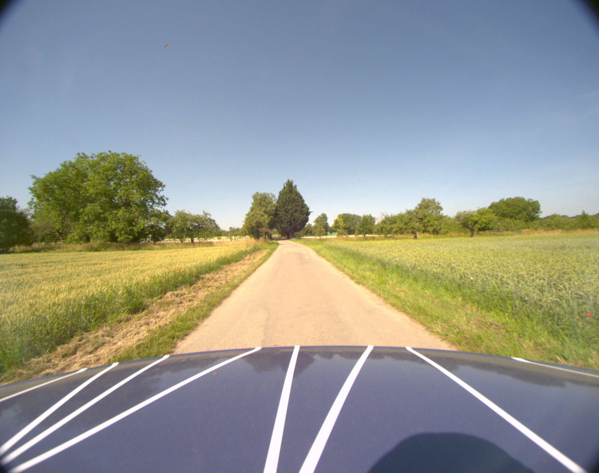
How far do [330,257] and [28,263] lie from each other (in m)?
19.7

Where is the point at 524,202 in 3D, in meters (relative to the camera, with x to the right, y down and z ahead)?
(79.43, -12.06, 77.82)

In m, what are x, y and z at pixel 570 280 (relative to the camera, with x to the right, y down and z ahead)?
(4.64, 0.76, 3.77)

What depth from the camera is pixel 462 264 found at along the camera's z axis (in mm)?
6214

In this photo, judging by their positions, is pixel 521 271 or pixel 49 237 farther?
pixel 49 237

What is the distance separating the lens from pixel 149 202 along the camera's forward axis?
120ft

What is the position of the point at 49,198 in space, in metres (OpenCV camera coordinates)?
(-33.47, -5.10, 28.71)

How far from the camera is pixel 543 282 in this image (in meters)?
4.19

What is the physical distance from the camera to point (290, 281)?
7.96m

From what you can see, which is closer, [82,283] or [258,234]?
[82,283]

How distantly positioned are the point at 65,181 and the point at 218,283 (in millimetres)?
34584

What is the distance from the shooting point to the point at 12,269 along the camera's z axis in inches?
466

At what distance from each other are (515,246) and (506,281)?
1557 cm

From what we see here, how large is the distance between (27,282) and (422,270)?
40.5 ft

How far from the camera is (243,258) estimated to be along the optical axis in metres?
14.3

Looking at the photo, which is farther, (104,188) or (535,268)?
(104,188)

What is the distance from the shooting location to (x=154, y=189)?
1358 inches

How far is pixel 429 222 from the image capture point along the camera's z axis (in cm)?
3160

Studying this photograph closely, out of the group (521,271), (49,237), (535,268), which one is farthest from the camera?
(49,237)

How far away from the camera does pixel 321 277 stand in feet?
28.4

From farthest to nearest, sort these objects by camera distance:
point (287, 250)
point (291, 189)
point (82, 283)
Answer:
point (291, 189) → point (287, 250) → point (82, 283)

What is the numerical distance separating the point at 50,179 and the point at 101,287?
33.5m

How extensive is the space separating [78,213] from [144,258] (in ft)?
90.4
